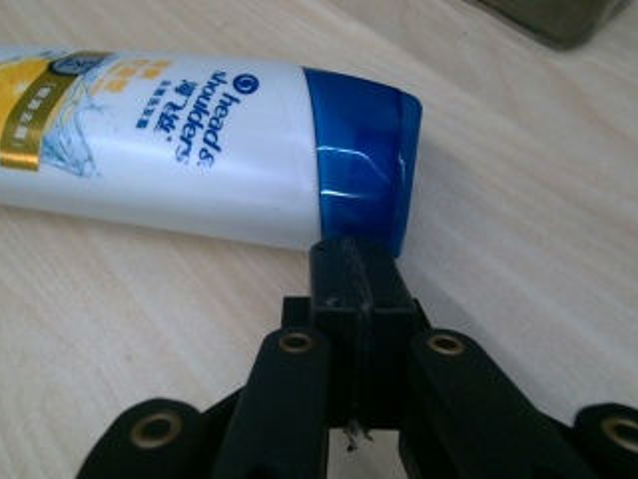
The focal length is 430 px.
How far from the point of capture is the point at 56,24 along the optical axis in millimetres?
186

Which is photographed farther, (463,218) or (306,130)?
(463,218)

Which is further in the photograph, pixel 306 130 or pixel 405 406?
pixel 306 130

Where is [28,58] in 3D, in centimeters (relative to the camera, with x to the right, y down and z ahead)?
(-8.8, -5.5, 12.7)

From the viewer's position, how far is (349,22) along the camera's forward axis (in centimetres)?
16.6

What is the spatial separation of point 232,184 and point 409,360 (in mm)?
65

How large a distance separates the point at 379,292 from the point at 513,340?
5.8 centimetres

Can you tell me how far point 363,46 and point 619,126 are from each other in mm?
88

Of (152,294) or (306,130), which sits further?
(152,294)

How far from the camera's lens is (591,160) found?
0.436ft

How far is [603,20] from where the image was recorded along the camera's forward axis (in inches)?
5.64

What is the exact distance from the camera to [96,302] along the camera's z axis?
0.132 m

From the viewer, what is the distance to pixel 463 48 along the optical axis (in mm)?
155

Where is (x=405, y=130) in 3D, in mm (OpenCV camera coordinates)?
(22, -27, 109)

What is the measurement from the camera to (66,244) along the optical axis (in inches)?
5.55

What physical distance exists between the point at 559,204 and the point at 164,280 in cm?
12.0

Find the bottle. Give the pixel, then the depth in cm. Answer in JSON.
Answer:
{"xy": [128, 140], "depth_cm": 11.2}

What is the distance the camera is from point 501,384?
0.061 m
